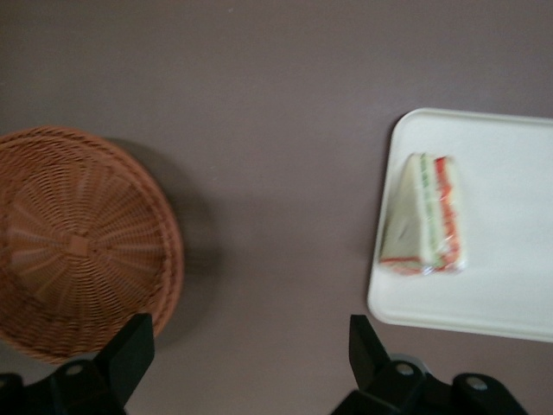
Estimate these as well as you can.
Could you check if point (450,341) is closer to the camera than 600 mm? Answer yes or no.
Yes
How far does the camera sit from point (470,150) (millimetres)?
394 mm
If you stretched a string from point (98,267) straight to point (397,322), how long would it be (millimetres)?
393 mm
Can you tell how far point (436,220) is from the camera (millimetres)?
335 mm
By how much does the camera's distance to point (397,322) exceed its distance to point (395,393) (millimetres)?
338 mm
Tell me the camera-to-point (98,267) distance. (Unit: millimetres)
434 mm
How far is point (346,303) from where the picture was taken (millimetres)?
439 mm
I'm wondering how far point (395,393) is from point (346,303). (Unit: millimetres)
357 mm
